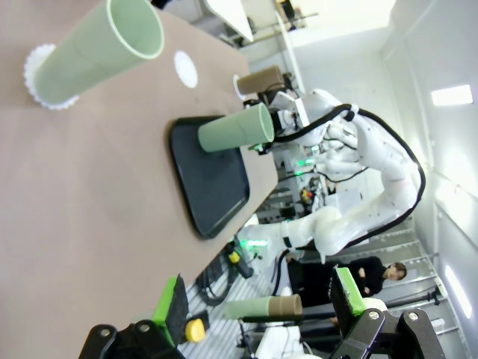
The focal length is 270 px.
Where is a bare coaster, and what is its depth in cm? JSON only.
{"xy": [185, 69], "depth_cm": 61.8}
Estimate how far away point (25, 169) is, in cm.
24.0
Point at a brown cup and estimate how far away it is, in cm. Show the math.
Position in the image: (262, 78)
Endpoints: (255, 71), (262, 92)
Apparent size = √((262 - 255)² + (92 - 71)²) = 22 px
Actual size ≈ 7.7 cm
Distance = focal length × actual size / apparent size = 270 × 7.7 / 22 = 94.5 cm
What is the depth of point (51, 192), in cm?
27.1
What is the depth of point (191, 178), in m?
0.564
